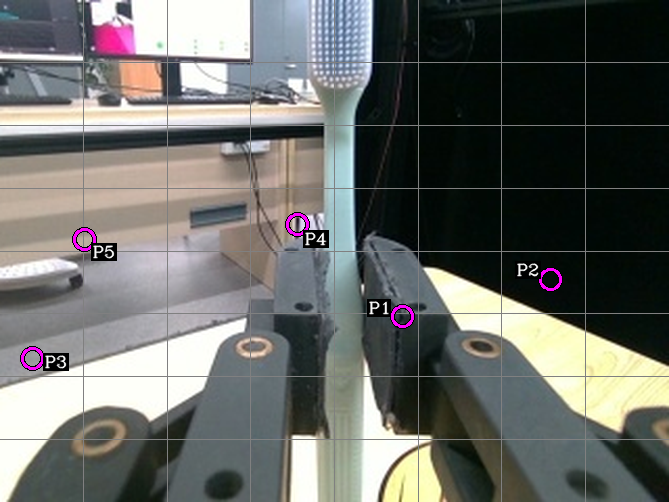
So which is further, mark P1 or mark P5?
Mark P5.
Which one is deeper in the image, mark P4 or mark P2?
Mark P4 is further.
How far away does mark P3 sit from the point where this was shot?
The camera is 1.43 m from mark P3.
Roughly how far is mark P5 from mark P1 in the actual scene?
~1.54 m
